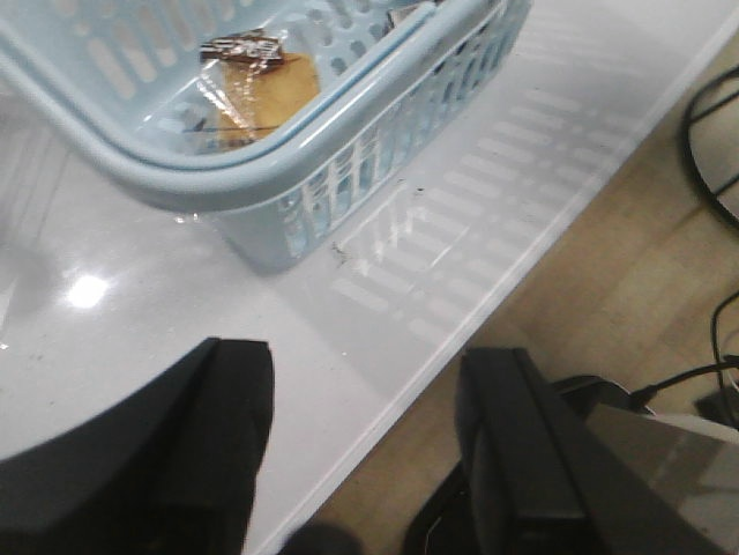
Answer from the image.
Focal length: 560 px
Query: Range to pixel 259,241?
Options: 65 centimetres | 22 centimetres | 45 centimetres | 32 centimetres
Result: 32 centimetres
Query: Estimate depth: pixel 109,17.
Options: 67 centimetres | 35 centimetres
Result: 35 centimetres
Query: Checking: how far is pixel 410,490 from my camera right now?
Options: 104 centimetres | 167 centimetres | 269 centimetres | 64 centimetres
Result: 104 centimetres
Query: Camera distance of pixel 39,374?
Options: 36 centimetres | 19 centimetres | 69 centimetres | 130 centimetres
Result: 36 centimetres
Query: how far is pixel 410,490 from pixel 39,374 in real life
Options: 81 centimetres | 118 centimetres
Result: 81 centimetres
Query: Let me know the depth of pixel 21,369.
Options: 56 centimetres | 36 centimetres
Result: 36 centimetres
